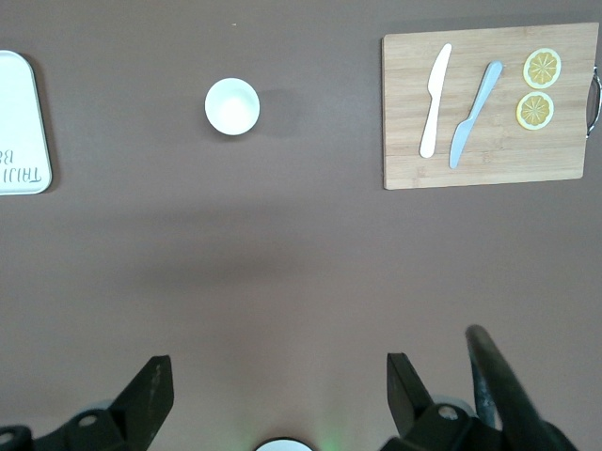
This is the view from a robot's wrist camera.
Depth reading at the spot at (416, 397), in cm? Just the number.
Answer:
11.4
Need depth of the spot at (485, 120) from the camera. Answer in cm. Just the number.
Answer:
57.9
Depth reading at the spot at (104, 93), in cm? Just the number.
Answer:
57.8
Please compare the spot at (34, 54) and the spot at (102, 406) and say which is nearer to the camera.
Answer:
spot at (34, 54)
Less than 130 centimeters between the lens and the spot at (288, 307)? Return a boolean.
Answer:
True
